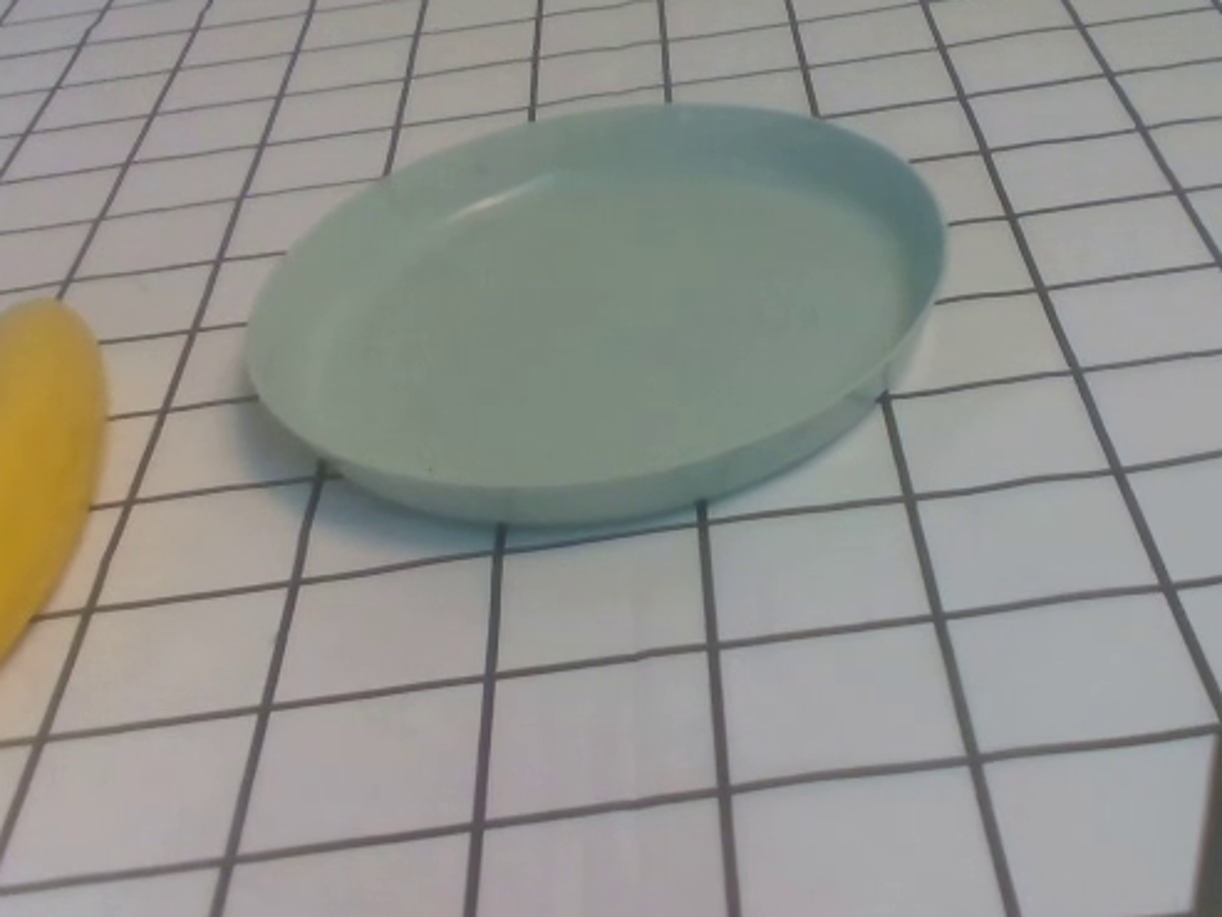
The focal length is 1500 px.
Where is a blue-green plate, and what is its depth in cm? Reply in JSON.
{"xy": [598, 315], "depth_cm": 41.8}
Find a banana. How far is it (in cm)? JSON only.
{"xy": [30, 365], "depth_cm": 37.9}
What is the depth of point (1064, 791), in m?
0.285
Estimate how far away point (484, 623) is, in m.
0.338
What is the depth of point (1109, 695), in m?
0.301
